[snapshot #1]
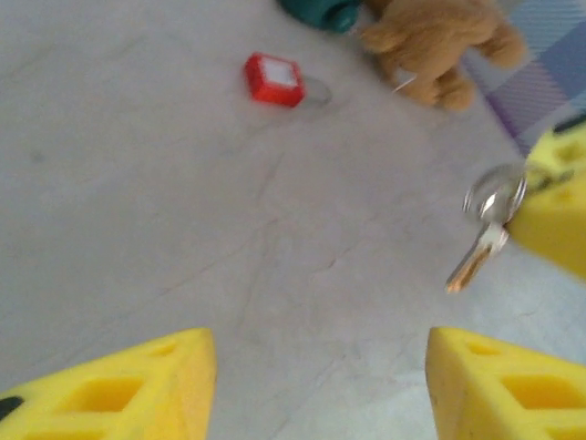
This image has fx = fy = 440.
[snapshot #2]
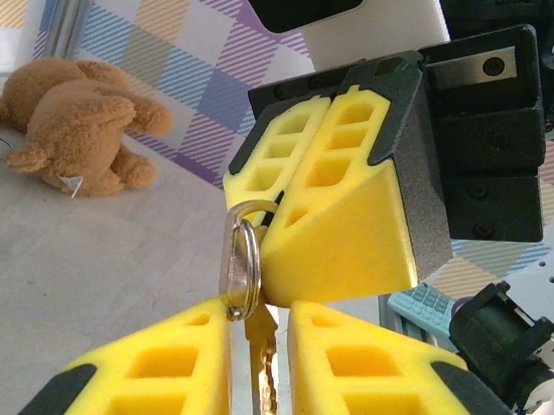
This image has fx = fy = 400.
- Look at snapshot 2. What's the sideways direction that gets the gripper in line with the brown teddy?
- Left.
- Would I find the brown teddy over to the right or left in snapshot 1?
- Right.
